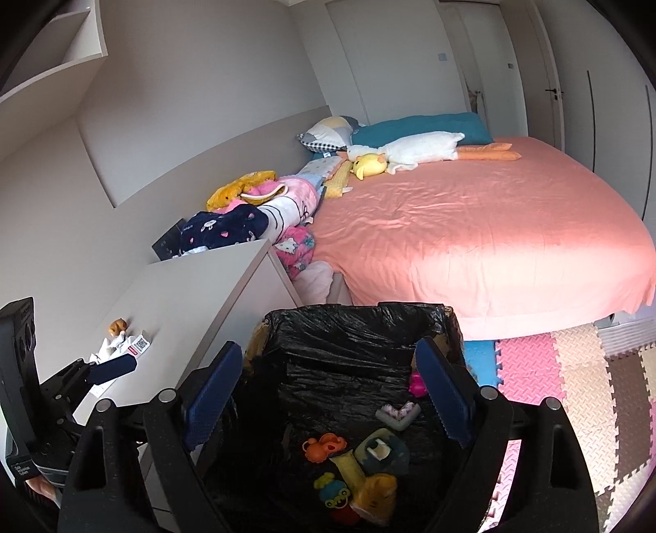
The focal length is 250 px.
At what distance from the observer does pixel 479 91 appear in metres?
2.446

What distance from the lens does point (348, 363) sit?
1.448 feet

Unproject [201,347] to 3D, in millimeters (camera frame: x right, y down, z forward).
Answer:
(-170, 96, 298)

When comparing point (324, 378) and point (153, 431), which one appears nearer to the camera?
point (153, 431)

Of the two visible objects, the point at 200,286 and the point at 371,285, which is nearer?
the point at 200,286

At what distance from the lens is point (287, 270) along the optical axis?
2.541 feet

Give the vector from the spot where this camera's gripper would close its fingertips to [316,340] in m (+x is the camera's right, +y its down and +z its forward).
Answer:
(-0.022, 0.075, 0.301)

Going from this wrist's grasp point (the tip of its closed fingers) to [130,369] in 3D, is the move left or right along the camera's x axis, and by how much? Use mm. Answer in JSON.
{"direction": "left", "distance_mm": 195}

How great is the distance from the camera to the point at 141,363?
299 millimetres

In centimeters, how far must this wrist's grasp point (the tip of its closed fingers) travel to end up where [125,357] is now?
20.5

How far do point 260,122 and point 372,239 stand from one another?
1.020m

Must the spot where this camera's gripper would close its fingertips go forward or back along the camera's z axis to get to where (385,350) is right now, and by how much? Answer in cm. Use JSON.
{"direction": "forward", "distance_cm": 27.8}

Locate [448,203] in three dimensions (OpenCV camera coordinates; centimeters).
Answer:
(48.6, -29.3, 91.0)

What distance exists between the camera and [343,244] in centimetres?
88.6

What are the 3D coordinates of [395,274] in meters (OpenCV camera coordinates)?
(0.216, -0.005, 0.793)

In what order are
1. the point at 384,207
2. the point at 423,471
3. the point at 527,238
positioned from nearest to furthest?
1. the point at 423,471
2. the point at 527,238
3. the point at 384,207

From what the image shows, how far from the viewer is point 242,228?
0.650 meters

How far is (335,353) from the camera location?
43.9cm

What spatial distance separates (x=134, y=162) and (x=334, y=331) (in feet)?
2.649

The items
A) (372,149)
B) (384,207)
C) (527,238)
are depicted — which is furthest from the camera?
(372,149)

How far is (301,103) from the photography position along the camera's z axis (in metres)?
1.768

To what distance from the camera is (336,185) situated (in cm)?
131.3

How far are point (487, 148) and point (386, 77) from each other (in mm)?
1670

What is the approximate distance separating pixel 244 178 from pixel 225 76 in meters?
0.686

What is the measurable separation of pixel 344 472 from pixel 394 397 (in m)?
0.177

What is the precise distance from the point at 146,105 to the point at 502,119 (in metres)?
4.204

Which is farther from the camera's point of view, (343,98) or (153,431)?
(343,98)
